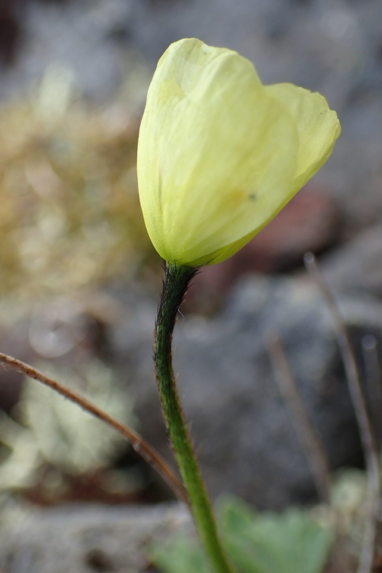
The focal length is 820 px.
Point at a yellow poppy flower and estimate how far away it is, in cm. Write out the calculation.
Pixel: (223, 152)
Endpoints: (174, 260), (256, 73)
Apparent size = √((256 - 174)² + (260 - 73)²) = 204 px
True size ≈ 2.3 cm
Depth = focal length × true size / apparent size = 820 × 2.3 / 204 = 9.2 cm
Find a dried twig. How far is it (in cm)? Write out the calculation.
Pixel: (301, 418)
Endpoints: (270, 336), (328, 501)
Apparent size = √((328 - 270)² + (501 - 336)²) = 175 px
True size ≈ 3.1 cm
Depth = focal length × true size / apparent size = 820 × 3.1 / 175 = 14.5 cm
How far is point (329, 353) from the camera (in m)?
0.199
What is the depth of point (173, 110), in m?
0.093
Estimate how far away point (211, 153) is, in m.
0.091
